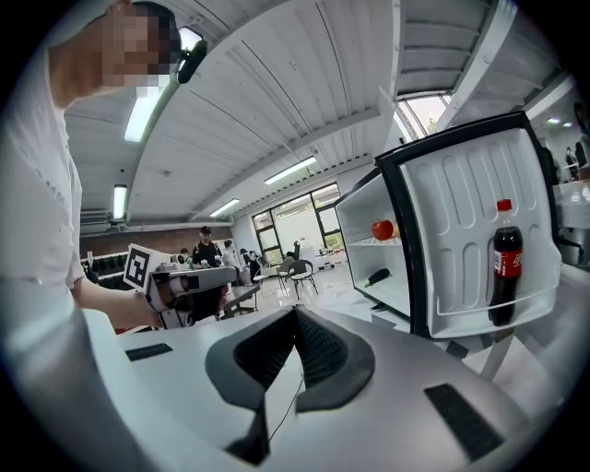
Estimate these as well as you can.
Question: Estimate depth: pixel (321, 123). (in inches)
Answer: 77.0 inches

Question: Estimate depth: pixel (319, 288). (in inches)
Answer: 109.1 inches

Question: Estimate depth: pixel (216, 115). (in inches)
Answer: 50.9 inches

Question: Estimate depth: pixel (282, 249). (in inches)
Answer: 166.0 inches

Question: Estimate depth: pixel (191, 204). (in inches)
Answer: 130.9 inches

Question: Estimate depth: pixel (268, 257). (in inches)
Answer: 166.8 inches

